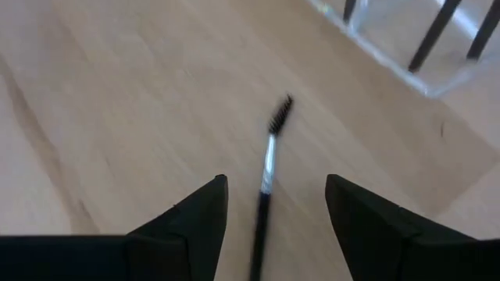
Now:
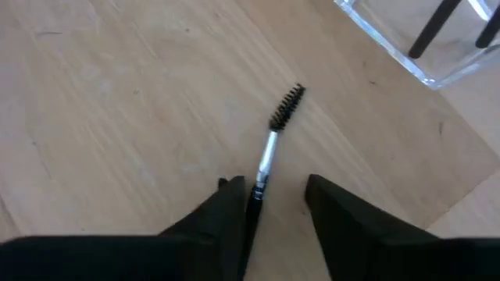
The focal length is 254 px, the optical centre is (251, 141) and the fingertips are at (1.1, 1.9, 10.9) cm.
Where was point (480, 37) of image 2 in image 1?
[469, 51]
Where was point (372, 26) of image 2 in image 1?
[375, 47]
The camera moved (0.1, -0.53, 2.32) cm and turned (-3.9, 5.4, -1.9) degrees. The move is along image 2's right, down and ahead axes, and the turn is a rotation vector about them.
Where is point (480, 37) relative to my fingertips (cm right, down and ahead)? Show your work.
Match in image 1: (469, 51)
Lens distortion: small
Corrected for the turn = (469, 51) rotated by (3.9, -5.4, 1.9) degrees = (438, 45)
Parallax in x = 438 - 480 = -42 px
Pixels from centre = 438 - 251 = 187 px
Depth = (focal length * move right - pixels from centre * move ahead) / parallax = (254 * 0.1 - 187 * 2.32) / (-42) = (25.4 - 433.84) / (-42) = -408.44 / (-42) = 9.7 cm
Right of the camera = (x - centre x) * depth / focal length = (480 - 251) * 9.7 / 254 = 8.7 cm
Down from the camera = (y - centre y) * depth / focal length = (37 - 141) * 9.7 / 254 = -4.0 cm
From the fingertips = (right, down, depth) - fingertips = (8.7, -4.0, 9.7) - (1.1, 1.9, 10.9) = (7.6, -5.9, -1.2) cm
If I closed now, would that point be between the fingertips? no
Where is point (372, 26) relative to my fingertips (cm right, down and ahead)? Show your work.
Match in image 1: (375, 47)
Lens distortion: small
Corrected for the turn = (375, 47) rotated by (3.9, -5.4, 1.9) degrees = (353, 35)
Parallax in x = 353 - 372 = -19 px
Pixels from centre = 353 - 251 = 102 px
Depth = (focal length * move right - pixels from centre * move ahead) / parallax = (254 * 0.1 - 102 * 2.32) / (-19) = (25.4 - 236.64) / (-19) = -211.24 / (-19) = 11.1 cm
Right of the camera = (x - centre x) * depth / focal length = (372 - 251) * 11.1 / 254 = 5.3 cm
Down from the camera = (y - centre y) * depth / focal length = (26 - 141) * 11.1 / 254 = -5.0 cm
From the fingertips = (right, down, depth) - fingertips = (5.3, -5.0, 11.1) - (1.1, 1.9, 10.9) = (4.2, -6.9, 0.2) cm
If I closed now, would that point be between the fingertips? no
